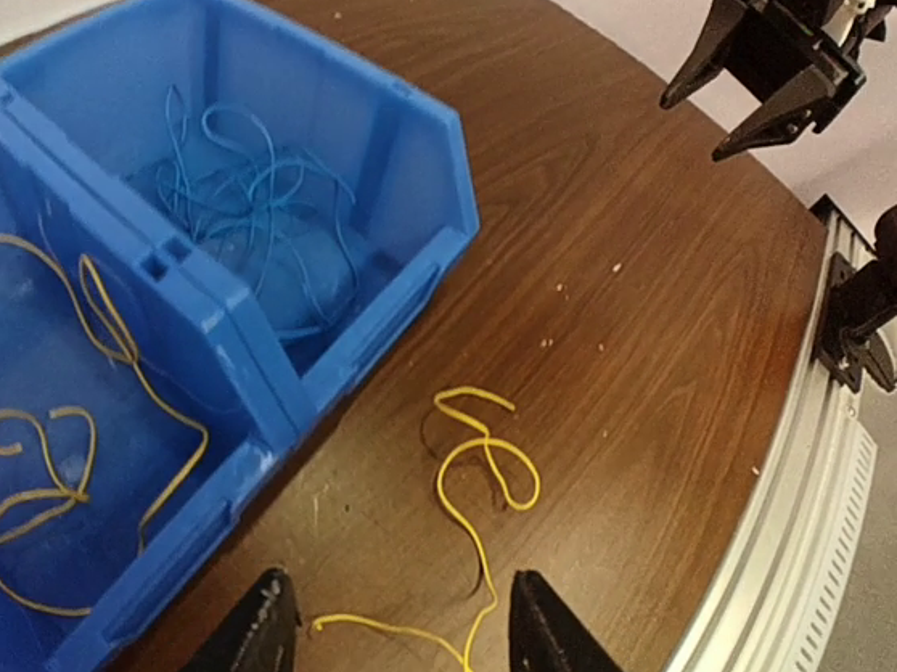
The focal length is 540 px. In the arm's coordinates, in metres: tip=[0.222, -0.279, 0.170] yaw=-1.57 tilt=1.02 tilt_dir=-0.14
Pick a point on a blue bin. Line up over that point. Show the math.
Blue bin: at (84, 90)
Where the gripper would land: (322, 614)
Error right in the image ≈ -0.171 m
Error up in the image ≈ 0.243 m
Image right, in the arm's axes = (cos(yaw), sin(yaw)) = (cos(-1.57), sin(-1.57)) = (0.001, -1.000)
Image up, in the arm's axes = (-sin(yaw), cos(yaw)) = (1.000, 0.001)
Move = error right × image right + error up × image up = -0.171 × (0.001, -1.000) + 0.243 × (1.000, 0.001) = (0.243, 0.171) m
Target = tip + move = (0.222, -0.279) + (0.243, 0.171) = (0.465, -0.108) m
Distance to move = √(0.243² + 0.171²) = 0.297 m
Lined up before moving (within 0.02 m)? 0.297 ≥ 0.02, so no
